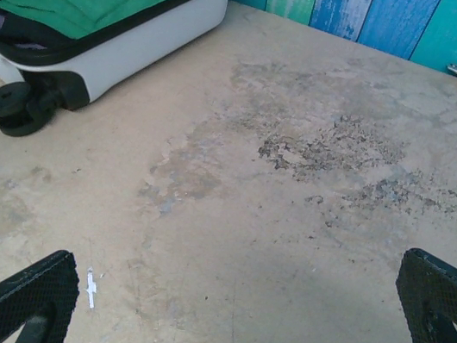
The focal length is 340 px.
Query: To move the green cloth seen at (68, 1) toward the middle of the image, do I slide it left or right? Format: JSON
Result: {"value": "right"}
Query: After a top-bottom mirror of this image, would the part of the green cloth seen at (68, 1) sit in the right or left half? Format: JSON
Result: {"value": "left"}
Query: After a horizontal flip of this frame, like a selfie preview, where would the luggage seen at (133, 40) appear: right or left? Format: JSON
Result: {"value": "right"}
